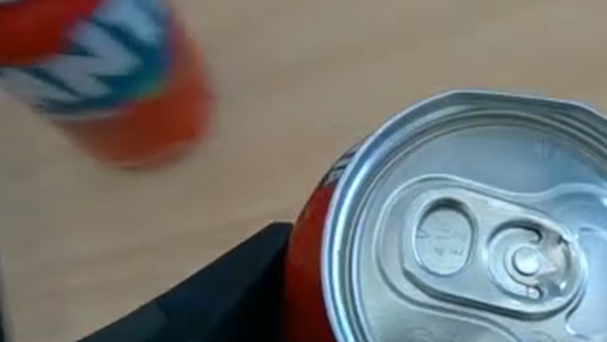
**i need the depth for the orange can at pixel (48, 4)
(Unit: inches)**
Around 7.2in.

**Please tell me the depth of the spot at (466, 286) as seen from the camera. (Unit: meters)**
Estimated at 0.079m.

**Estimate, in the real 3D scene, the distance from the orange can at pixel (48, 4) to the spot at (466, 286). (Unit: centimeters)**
Approximately 15.3cm.

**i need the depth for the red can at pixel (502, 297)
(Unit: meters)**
About 0.078m from the camera.

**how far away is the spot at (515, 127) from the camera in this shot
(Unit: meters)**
0.089m from the camera.

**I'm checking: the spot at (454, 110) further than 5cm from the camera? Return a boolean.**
True

